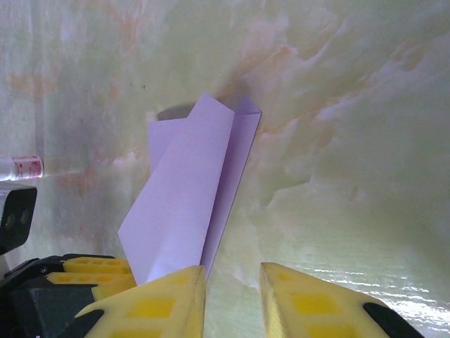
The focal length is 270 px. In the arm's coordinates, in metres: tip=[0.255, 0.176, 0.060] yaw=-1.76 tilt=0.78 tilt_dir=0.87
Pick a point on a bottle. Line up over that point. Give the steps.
Bottle: at (29, 167)
Going straight down, the gripper lands at: (299, 238)
Error right in the image: about -0.344 m
Error up in the image: about 0.027 m
Image right, in the arm's axes = (cos(yaw), sin(yaw)) = (cos(-1.76), sin(-1.76)) = (-0.188, -0.982)
Image up, in the arm's axes = (-sin(yaw), cos(yaw)) = (0.982, -0.188)
Move = error right * image right + error up * image up = -0.344 * (-0.188, -0.982) + 0.027 * (0.982, -0.188) = (0.091, 0.333) m
New position = tip + move = (0.255, 0.176) + (0.091, 0.333) = (0.346, 0.509) m
Distance to move = sqrt(0.091^2 + 0.333^2) = 0.345 m
Lined up before moving (within 0.02 m)? 0.345 >= 0.02, so no
